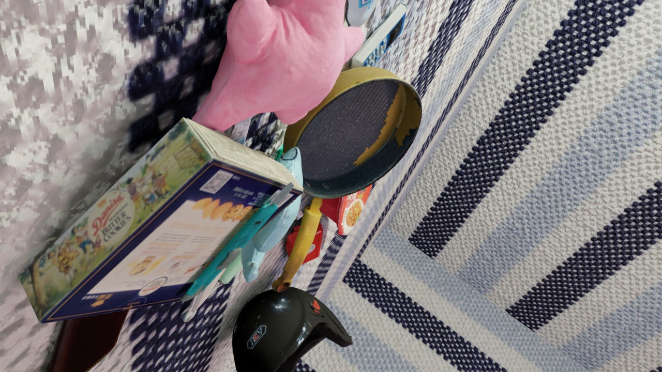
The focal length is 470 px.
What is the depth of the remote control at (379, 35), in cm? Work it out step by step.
Edges: (405, 5), (353, 68)
Actual size across the view ≈ 11.8 cm
Apparent size = √((405 - 353)² + (68 - 5)²) = 82 px
Depth = focal length × actual size / apparent size = 470 × 11.8 / 82 = 67.6 cm
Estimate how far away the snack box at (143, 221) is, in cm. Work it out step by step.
Edges: (43, 323), (247, 147)
Actual size across the view ≈ 23.6 cm
Apparent size = √((247 - 43)² + (323 - 147)²) = 269 px
Depth = focal length × actual size / apparent size = 470 × 23.6 / 269 = 41.2 cm
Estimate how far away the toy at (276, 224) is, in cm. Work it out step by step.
Edges: (298, 149), (247, 281)
Actual size across the view ≈ 16.8 cm
Apparent size = √((298 - 247)² + (281 - 149)²) = 142 px
Depth = focal length × actual size / apparent size = 470 × 16.8 / 142 = 55.6 cm
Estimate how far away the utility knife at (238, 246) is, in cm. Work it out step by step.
Edges: (291, 182), (188, 300)
Actual size across the view ≈ 14.7 cm
Apparent size = √((291 - 188)² + (300 - 182)²) = 157 px
Depth = focal length × actual size / apparent size = 470 × 14.7 / 157 = 44.0 cm
